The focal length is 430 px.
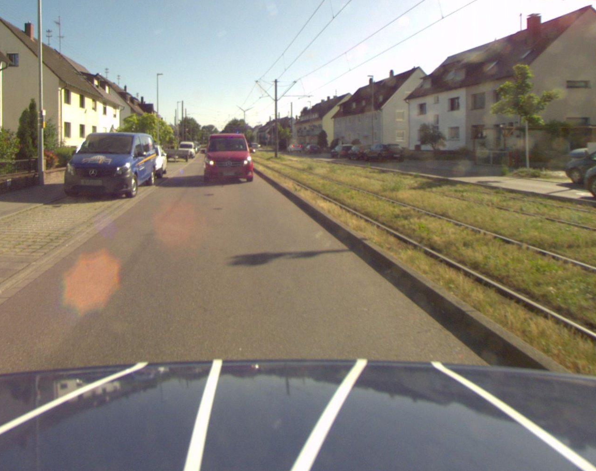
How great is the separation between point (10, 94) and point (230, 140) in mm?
21933

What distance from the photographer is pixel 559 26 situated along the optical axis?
35044 millimetres

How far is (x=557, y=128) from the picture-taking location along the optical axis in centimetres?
3074

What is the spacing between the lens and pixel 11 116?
91.2 ft

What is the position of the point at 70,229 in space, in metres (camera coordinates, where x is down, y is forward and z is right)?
(-0.07, 7.77, -4.45)

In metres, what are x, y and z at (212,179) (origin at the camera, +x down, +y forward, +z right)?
(-2.05, 15.60, -3.30)

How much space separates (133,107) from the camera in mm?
55817

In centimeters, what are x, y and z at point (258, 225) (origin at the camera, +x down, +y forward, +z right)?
(-23, 886, -88)

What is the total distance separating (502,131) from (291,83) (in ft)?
54.3

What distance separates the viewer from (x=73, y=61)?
41.4 metres

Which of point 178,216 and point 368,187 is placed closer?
point 178,216

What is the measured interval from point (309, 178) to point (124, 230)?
1201cm

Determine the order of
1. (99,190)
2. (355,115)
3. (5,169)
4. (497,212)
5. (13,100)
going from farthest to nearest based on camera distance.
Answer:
(355,115), (13,100), (5,169), (497,212), (99,190)

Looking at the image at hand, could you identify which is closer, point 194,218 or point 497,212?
point 194,218

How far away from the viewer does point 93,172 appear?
10.3 metres

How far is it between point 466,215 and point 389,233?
3.03 meters

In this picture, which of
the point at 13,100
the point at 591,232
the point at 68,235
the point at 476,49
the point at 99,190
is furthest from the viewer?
the point at 476,49

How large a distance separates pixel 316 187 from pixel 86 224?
8872mm

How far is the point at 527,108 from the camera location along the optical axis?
797 inches

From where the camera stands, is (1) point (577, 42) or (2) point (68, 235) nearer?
(2) point (68, 235)

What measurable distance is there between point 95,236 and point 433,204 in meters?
8.40

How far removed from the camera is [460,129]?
4286 cm

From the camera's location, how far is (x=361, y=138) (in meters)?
67.2
